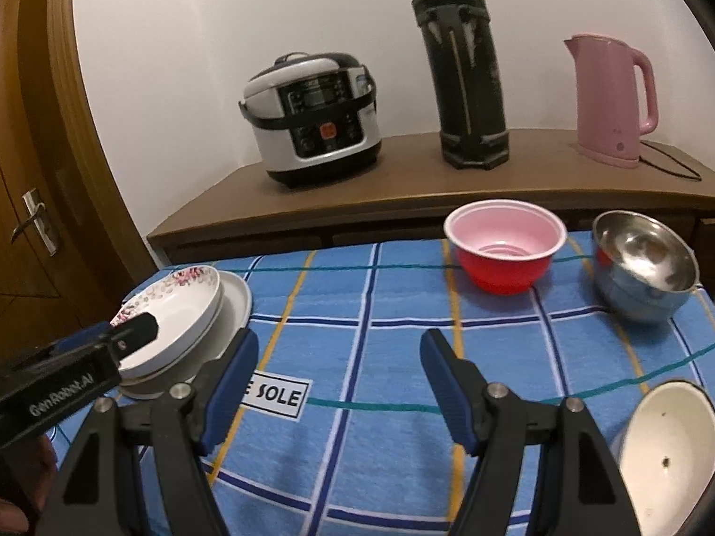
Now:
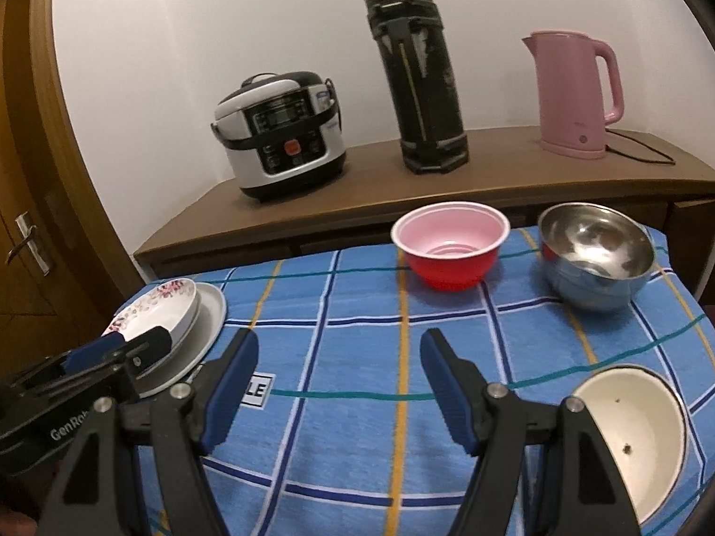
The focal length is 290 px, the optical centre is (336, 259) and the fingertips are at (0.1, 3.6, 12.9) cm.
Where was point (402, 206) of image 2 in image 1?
[447, 200]
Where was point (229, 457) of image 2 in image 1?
[258, 475]
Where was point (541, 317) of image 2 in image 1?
[592, 326]
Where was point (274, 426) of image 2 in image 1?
[312, 440]
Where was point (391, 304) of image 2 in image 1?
[441, 306]
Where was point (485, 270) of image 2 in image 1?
[539, 274]
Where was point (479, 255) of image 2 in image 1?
[538, 258]
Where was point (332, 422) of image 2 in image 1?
[382, 438]
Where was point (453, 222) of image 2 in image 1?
[505, 221]
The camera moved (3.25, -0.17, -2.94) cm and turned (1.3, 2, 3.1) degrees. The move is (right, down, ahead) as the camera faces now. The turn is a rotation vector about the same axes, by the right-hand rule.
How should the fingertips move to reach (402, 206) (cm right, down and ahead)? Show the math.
Match in image 1: (447, 200)
Lens distortion: too large to triangulate
Depth: about 35.3 cm
Right of the camera: about 8.3 cm
Down from the camera: about -6.7 cm
Offset = (right, down, depth) - fingertips = (8.3, -6.7, 35.3) - (0.1, 3.6, 12.9) = (8.2, -10.3, 22.4) cm
Is that point where the fingertips would close? no
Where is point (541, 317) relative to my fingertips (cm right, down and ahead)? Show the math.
Match in image 1: (592, 326)
Lens distortion: too large to triangulate
Depth: about 20.0 cm
Right of the camera: about 17.7 cm
Down from the camera: about 5.0 cm
Offset = (right, down, depth) - fingertips = (17.7, 5.0, 20.0) - (0.1, 3.6, 12.9) = (17.6, 1.4, 7.1) cm
Is that point where the fingertips would close? no
